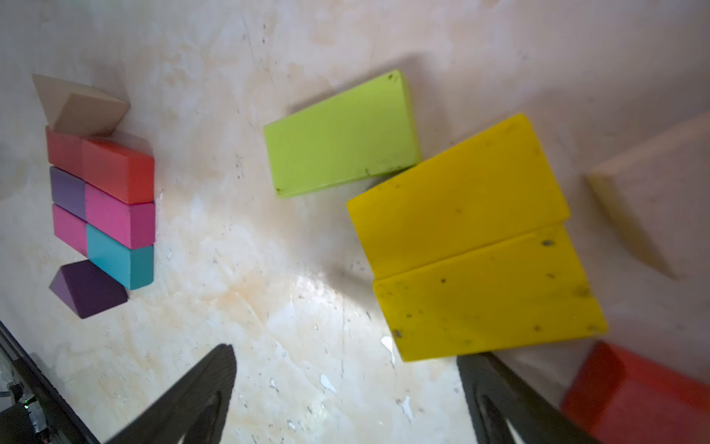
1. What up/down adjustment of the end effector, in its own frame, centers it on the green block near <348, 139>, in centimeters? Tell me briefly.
Go 7.0 cm up.
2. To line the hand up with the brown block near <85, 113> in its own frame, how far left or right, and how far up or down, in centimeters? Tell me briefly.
The gripper should go 16.9 cm left and 7.0 cm up.
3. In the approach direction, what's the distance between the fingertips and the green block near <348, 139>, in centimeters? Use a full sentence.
In the pointing direction, the distance still to close between the jaws and the green block near <348, 139> is 3.1 cm.
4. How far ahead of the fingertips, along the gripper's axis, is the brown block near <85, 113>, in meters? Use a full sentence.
The approach depth from the fingertips to the brown block near <85, 113> is about 0.106 m.
